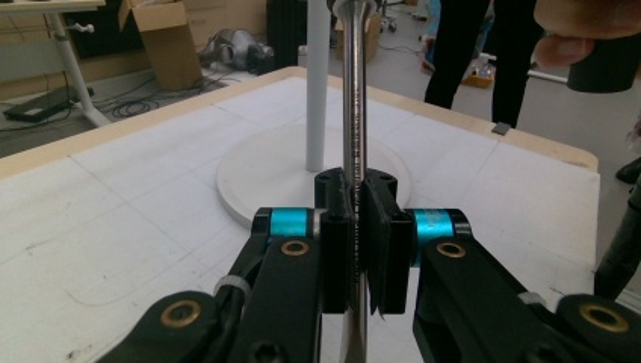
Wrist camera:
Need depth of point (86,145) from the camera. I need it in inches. roughly 16.2 in
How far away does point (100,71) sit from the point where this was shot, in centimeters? roughly 221.3 cm
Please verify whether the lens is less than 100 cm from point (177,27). no
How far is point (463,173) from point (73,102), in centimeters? roughly 219.8 cm
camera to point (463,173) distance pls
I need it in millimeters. roughly 390 mm
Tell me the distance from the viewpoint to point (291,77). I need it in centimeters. roughly 63.7 cm
